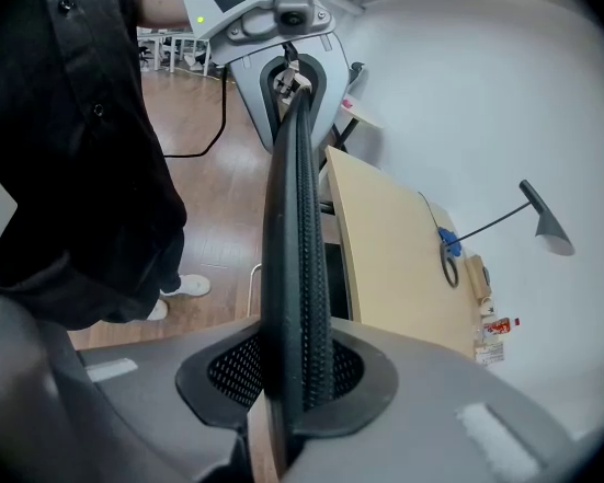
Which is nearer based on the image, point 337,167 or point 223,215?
point 337,167

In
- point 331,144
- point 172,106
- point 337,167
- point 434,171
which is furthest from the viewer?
point 331,144

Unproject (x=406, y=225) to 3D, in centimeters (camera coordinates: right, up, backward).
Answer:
(38.9, 5.8, -56.7)

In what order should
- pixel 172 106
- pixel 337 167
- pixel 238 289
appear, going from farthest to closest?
pixel 172 106 > pixel 238 289 > pixel 337 167

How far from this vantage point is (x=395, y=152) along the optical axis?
1.475 m

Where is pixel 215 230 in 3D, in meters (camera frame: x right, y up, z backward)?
(-0.586, 0.071, -1.032)

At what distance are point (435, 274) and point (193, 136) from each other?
2123 mm

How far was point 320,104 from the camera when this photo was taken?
4.47 inches

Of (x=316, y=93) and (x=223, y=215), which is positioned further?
(x=223, y=215)

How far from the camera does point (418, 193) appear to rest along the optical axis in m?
0.810

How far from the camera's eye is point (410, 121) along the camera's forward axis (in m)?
1.265

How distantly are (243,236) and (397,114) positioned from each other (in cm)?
202.0

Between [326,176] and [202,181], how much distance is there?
1.042 m

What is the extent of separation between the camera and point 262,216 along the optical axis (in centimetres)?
124.9

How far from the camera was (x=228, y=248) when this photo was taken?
1.027 metres

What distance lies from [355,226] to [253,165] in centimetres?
136.1

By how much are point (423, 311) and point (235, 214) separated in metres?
1.197

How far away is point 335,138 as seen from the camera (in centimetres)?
252.2

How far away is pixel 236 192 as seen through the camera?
1235 mm

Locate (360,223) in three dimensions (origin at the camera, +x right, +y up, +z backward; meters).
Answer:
(0.160, 0.047, -0.443)

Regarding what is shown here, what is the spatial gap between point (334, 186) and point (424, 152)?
4.346 feet

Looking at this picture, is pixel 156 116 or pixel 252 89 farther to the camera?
pixel 156 116

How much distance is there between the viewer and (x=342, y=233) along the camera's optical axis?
42.3 centimetres
